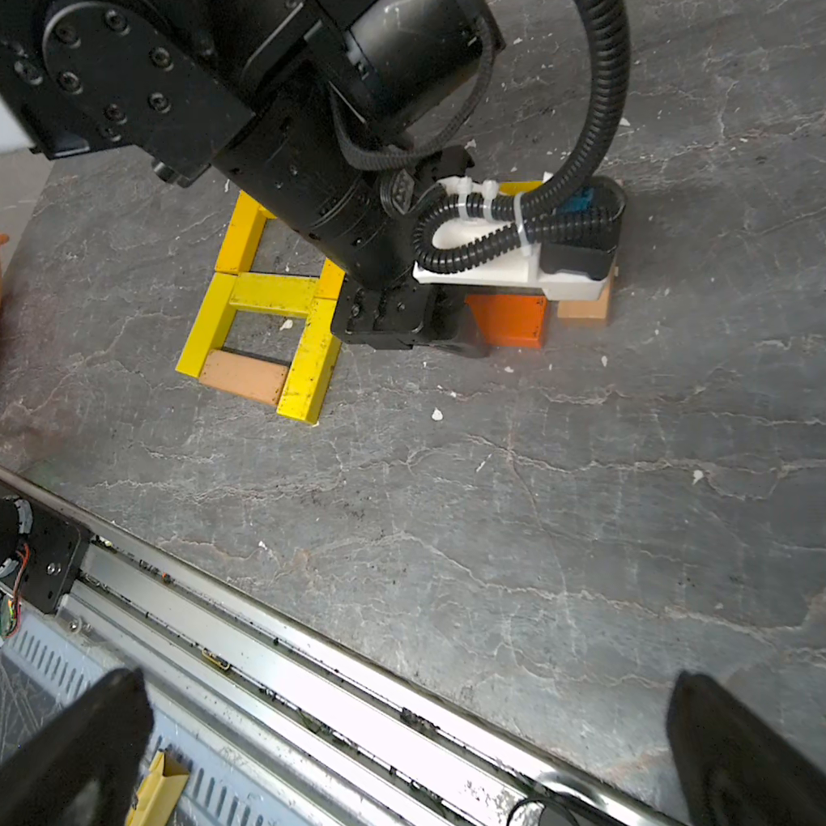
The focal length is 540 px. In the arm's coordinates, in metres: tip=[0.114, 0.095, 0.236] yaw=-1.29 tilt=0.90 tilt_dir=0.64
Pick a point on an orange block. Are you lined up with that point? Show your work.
Orange block: at (511, 316)
Spot straight below the gripper: (592, 638)
Gap right in the picture ≈ -0.029 m
Gap up in the picture ≈ 0.178 m
Picture right, in the arm's axes = (cos(yaw), sin(yaw)) = (cos(-1.29), sin(-1.29)) = (0.277, -0.961)
Picture up, in the arm's axes = (-sin(yaw), cos(yaw)) = (0.961, 0.277)
Move = gap right × picture right + gap up × picture up = -0.029 × (0.277, -0.961) + 0.178 × (0.961, 0.277) = (0.163, 0.077) m
Goal = tip + move = (0.114, 0.095) + (0.163, 0.077) = (0.277, 0.172) m
Distance to move = √(0.163² + 0.077²) = 0.180 m
Lined up (within 0.02 m)? 0.180 ≥ 0.02, so no
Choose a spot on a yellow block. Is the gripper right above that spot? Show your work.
Yellow block: at (300, 403)
Spot straight below the gripper: (592, 638)
Gap right in the picture ≈ -0.190 m
Gap up in the picture ≈ 0.145 m
Picture right, in the arm's axes = (cos(yaw), sin(yaw)) = (cos(-1.29), sin(-1.29)) = (0.277, -0.961)
Picture up, in the arm's axes = (-sin(yaw), cos(yaw)) = (0.961, 0.277)
Move = gap right × picture right + gap up × picture up = -0.190 × (0.277, -0.961) + 0.145 × (0.961, 0.277) = (0.087, 0.223) m
Goal = tip + move = (0.114, 0.095) + (0.087, 0.223) = (0.201, 0.318) m
Distance to move = √(0.087² + 0.223²) = 0.239 m
Lined up (within 0.02 m)? 0.239 ≥ 0.02, so no
